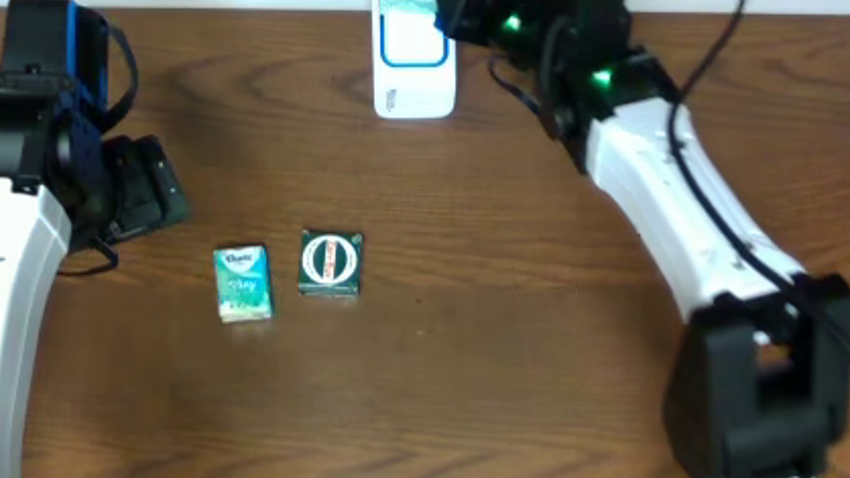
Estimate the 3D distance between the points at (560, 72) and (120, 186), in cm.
32.9
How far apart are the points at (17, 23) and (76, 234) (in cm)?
14.5
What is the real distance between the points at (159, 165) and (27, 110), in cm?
20.8
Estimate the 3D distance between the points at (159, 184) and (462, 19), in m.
0.278
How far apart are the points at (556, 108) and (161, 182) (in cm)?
29.1
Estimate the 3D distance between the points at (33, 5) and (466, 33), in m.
0.356
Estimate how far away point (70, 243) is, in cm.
65.6
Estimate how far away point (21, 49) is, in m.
0.538
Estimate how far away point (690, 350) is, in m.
0.539
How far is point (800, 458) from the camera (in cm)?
55.9
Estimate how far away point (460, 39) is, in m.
0.761
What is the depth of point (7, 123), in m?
0.476
